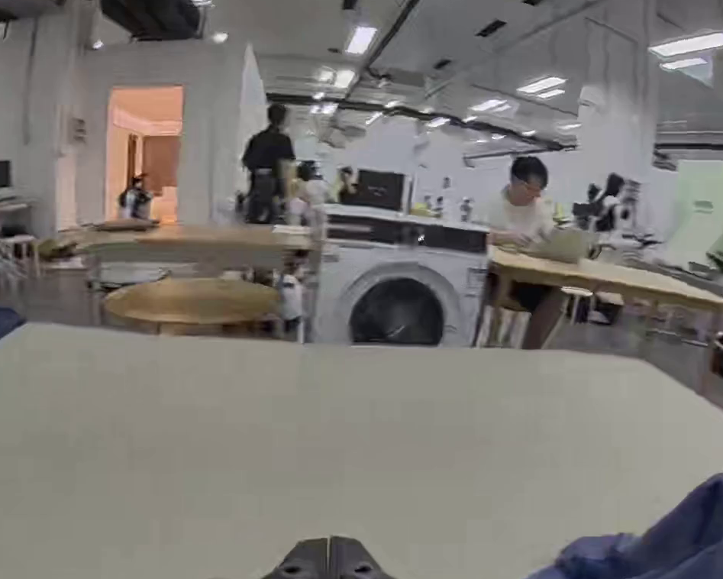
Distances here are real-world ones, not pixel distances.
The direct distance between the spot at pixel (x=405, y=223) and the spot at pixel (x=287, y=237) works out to 0.4 m.
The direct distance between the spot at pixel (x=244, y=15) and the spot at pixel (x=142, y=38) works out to 2.9 m.
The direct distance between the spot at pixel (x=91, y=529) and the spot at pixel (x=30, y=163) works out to 6.2 m.
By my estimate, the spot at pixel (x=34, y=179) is 4.6 m from the camera.
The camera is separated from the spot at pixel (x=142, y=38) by 5.1 m.
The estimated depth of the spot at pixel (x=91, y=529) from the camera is 0.3 m.
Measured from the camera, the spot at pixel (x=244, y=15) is 7.3 m away.
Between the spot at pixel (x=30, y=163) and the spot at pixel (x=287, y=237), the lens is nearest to the spot at pixel (x=287, y=237).
